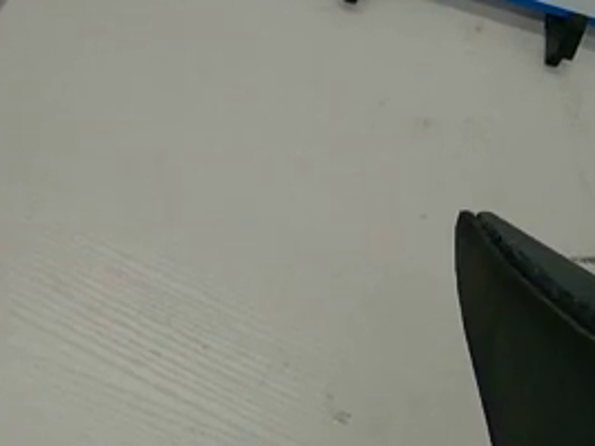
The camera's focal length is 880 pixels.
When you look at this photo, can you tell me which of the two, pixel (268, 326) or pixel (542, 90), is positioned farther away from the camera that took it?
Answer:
Pixel (542, 90).
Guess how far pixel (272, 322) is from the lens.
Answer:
Approx. 50.8 centimeters.
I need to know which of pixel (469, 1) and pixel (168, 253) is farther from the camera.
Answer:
Pixel (469, 1).
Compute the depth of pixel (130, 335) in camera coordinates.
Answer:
Approx. 49.0 centimeters.
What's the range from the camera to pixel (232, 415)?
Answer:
Approx. 48.8 centimeters.
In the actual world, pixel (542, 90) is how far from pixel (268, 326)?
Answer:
Approx. 24.8 centimeters.
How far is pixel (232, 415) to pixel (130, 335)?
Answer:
Approx. 7.1 centimeters.
